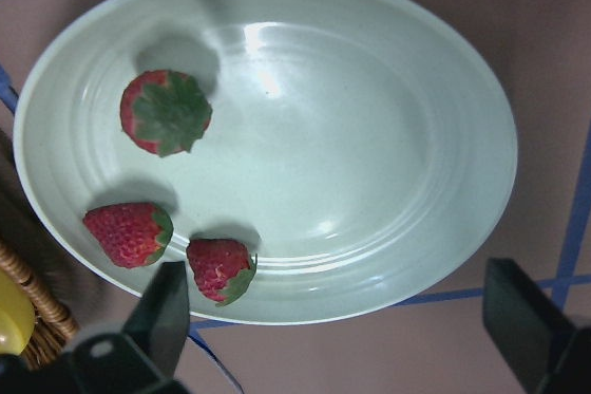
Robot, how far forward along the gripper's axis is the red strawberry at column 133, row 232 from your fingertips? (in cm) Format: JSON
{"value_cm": 5.5}
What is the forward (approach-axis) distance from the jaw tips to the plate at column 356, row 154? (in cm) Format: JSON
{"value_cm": 6.0}
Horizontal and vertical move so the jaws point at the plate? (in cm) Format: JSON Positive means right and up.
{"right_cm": 1.2, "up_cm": 2.4}
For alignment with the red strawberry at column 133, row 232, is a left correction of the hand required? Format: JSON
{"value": true}
